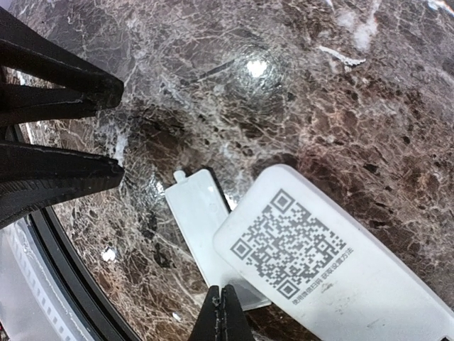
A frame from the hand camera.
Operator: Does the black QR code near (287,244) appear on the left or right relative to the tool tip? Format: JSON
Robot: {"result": "right"}
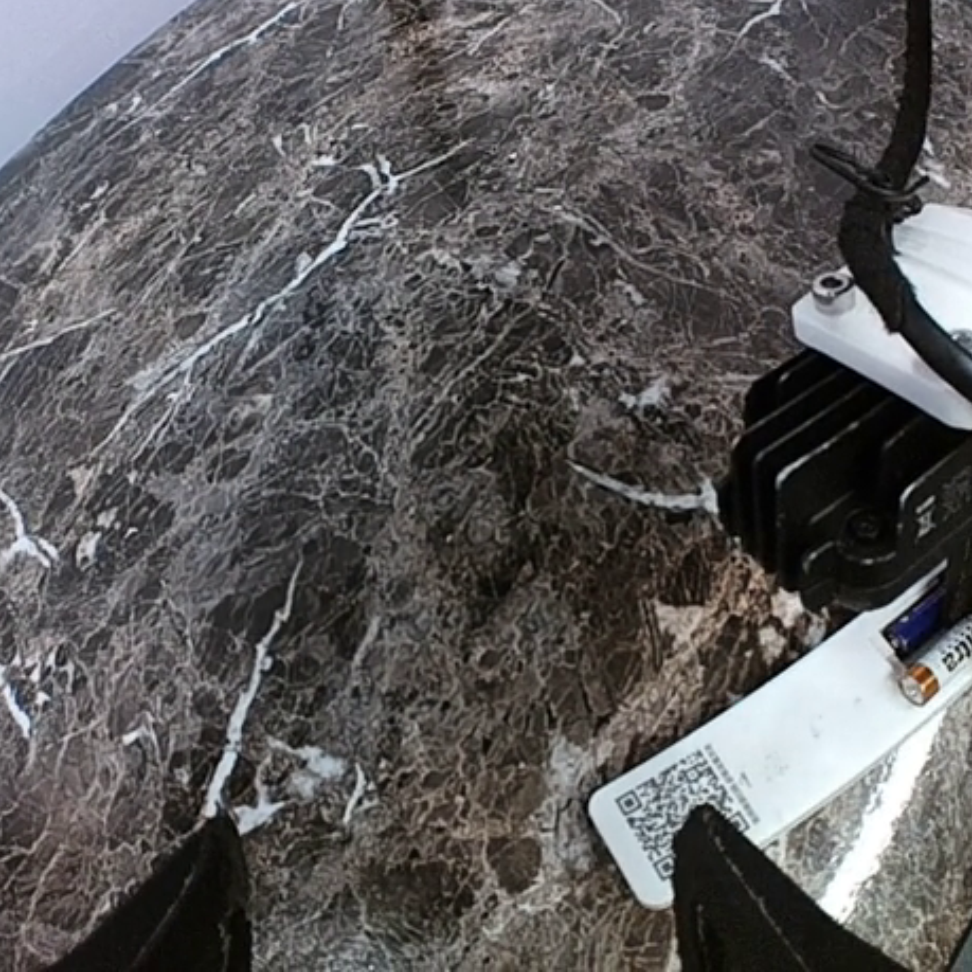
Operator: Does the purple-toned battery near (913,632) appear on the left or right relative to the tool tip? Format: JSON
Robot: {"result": "right"}
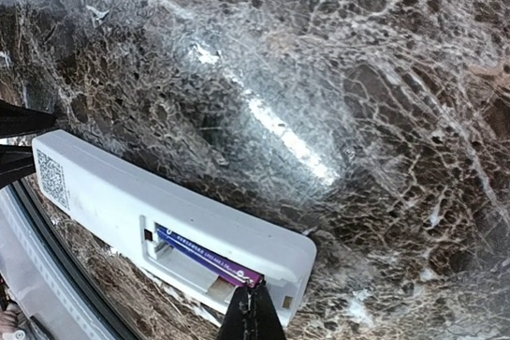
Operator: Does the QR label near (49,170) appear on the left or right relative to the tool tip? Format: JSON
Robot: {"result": "left"}
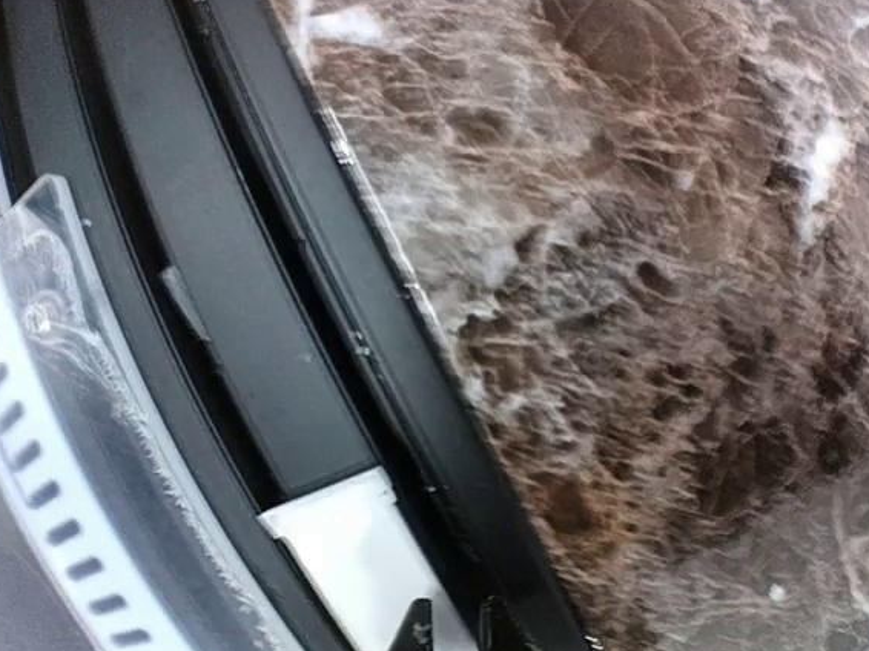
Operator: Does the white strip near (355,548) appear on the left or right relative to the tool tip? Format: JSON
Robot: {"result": "left"}
